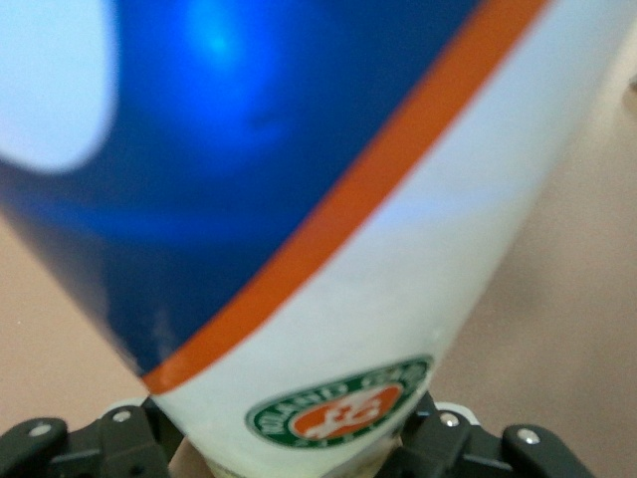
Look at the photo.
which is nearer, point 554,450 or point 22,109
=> point 22,109
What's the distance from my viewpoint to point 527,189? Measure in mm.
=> 99 mm
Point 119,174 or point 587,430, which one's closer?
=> point 119,174
